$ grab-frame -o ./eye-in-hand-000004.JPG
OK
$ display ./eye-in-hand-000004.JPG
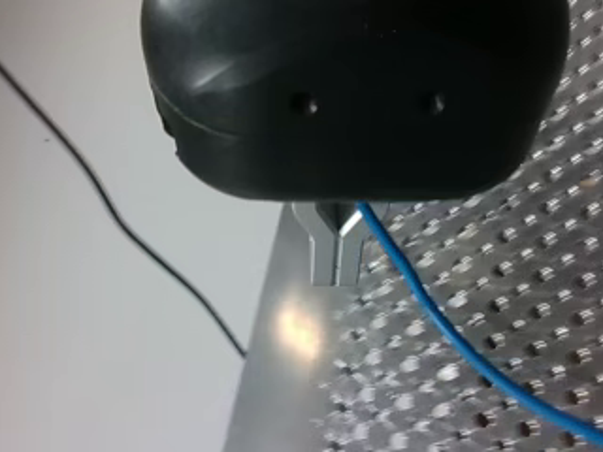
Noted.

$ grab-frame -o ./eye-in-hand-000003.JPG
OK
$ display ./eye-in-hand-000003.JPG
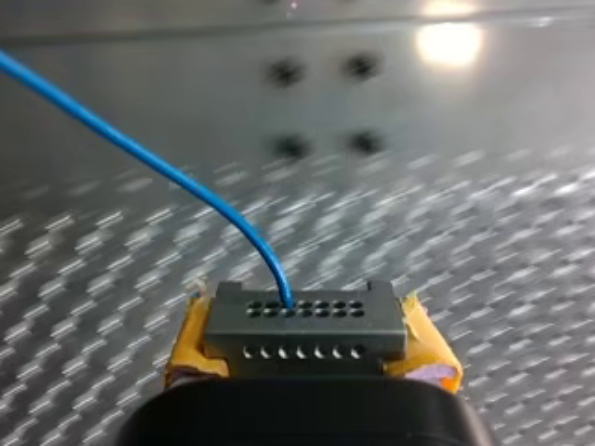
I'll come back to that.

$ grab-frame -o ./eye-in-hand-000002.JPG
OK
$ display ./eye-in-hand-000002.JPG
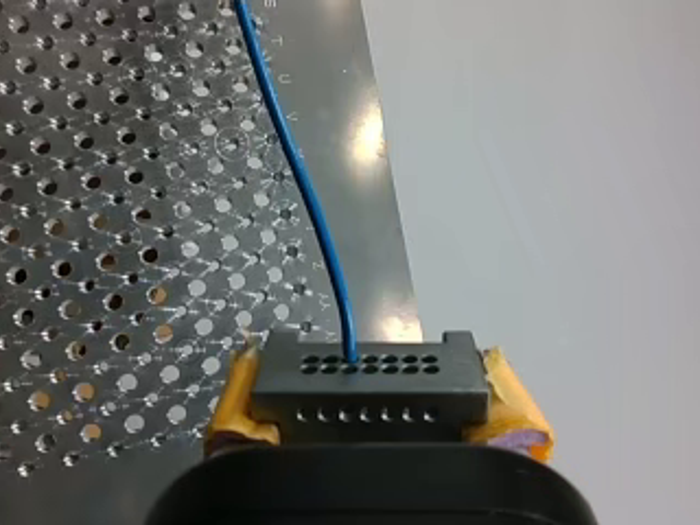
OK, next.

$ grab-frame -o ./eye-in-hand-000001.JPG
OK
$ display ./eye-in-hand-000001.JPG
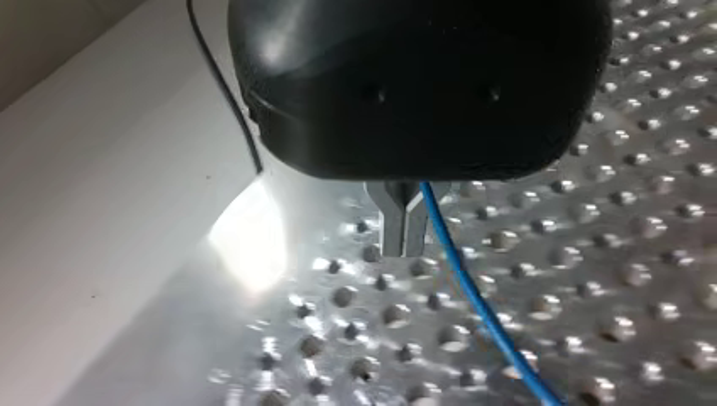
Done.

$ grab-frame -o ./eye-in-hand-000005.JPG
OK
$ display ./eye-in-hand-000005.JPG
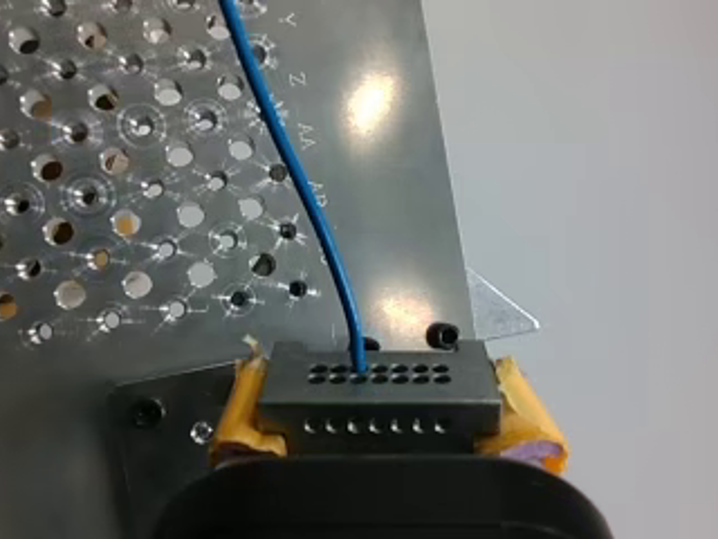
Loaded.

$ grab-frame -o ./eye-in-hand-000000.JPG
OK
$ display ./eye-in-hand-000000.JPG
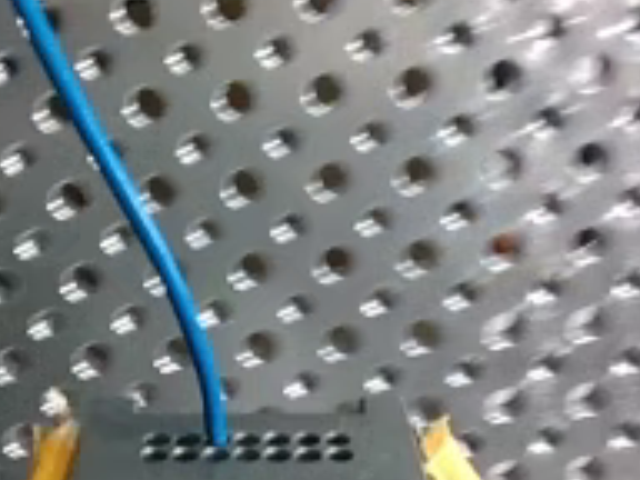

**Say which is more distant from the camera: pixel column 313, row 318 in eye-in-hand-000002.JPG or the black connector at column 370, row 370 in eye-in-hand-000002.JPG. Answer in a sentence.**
Of pixel column 313, row 318 in eye-in-hand-000002.JPG and the black connector at column 370, row 370 in eye-in-hand-000002.JPG, the more distant from the viewpoint is pixel column 313, row 318 in eye-in-hand-000002.JPG.

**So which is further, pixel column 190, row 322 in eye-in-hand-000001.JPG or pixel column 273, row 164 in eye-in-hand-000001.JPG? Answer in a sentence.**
Between pixel column 190, row 322 in eye-in-hand-000001.JPG and pixel column 273, row 164 in eye-in-hand-000001.JPG, the more distant from the lens is pixel column 273, row 164 in eye-in-hand-000001.JPG.

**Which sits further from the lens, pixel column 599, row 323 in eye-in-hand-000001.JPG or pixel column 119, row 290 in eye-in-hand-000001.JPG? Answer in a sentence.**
Between pixel column 119, row 290 in eye-in-hand-000001.JPG and pixel column 599, row 323 in eye-in-hand-000001.JPG, the greater distance from the camera belongs to pixel column 119, row 290 in eye-in-hand-000001.JPG.

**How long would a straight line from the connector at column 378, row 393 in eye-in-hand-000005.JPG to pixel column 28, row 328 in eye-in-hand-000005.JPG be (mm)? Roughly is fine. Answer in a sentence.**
The direct distance between the connector at column 378, row 393 in eye-in-hand-000005.JPG and pixel column 28, row 328 in eye-in-hand-000005.JPG works out to 143 millimeters.

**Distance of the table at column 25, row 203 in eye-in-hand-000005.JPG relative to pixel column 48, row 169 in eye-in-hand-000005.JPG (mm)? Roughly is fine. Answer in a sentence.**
A straight line from pixel column 48, row 169 in eye-in-hand-000005.JPG to the table at column 25, row 203 in eye-in-hand-000005.JPG would be 12 millimeters long.

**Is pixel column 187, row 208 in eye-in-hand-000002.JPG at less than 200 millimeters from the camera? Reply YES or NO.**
NO

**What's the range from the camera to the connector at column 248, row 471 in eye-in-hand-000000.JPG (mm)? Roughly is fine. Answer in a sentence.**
The camera is separated from the connector at column 248, row 471 in eye-in-hand-000000.JPG by 114 millimeters.

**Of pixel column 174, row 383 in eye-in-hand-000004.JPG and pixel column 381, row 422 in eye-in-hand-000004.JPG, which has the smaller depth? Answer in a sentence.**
When pixel column 174, row 383 in eye-in-hand-000004.JPG and pixel column 381, row 422 in eye-in-hand-000004.JPG are compared by distance to the camera, the closer is pixel column 381, row 422 in eye-in-hand-000004.JPG.

